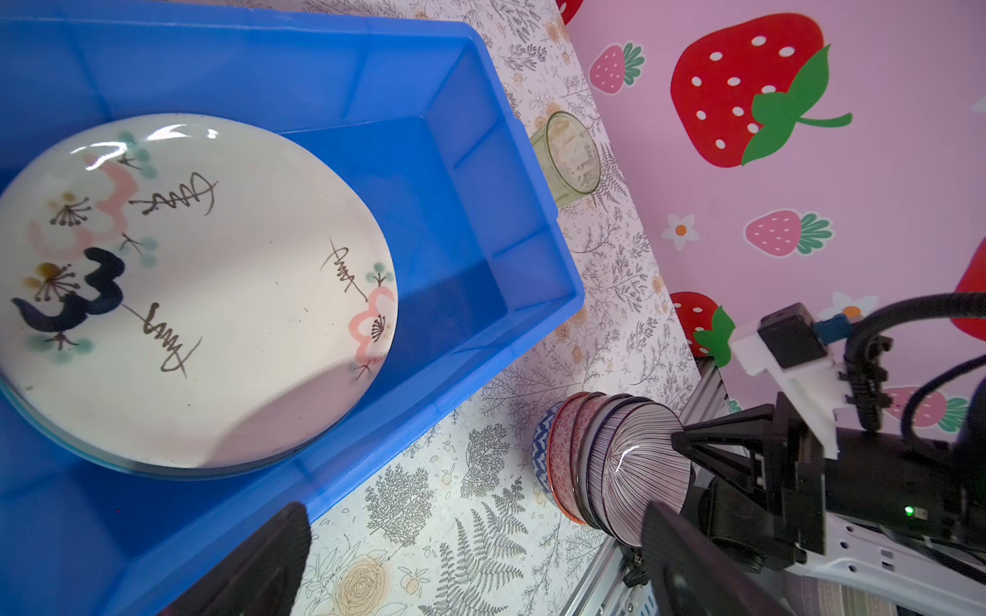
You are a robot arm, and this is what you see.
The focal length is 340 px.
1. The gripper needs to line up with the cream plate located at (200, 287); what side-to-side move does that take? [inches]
Something like 6.6 in to the left.
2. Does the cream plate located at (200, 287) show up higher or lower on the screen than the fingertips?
The cream plate located at (200, 287) is higher in the frame.
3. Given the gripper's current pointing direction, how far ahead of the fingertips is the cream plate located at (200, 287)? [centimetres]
Approx. 13.9 cm.
